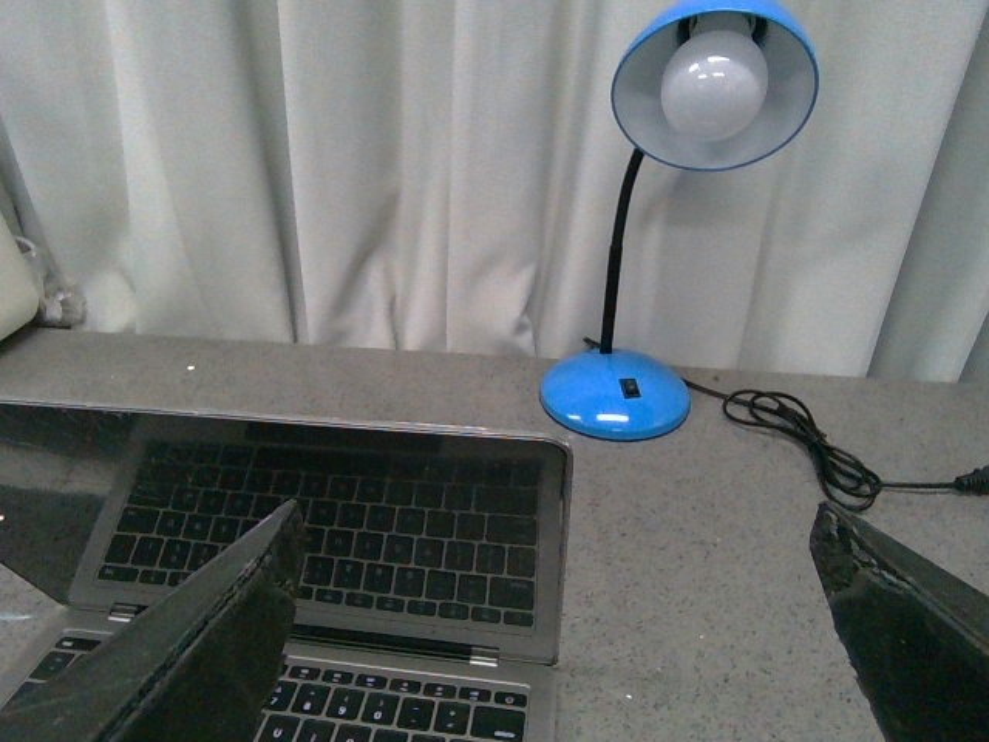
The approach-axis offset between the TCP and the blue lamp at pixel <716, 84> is 32 cm.
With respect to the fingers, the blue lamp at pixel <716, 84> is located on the right.
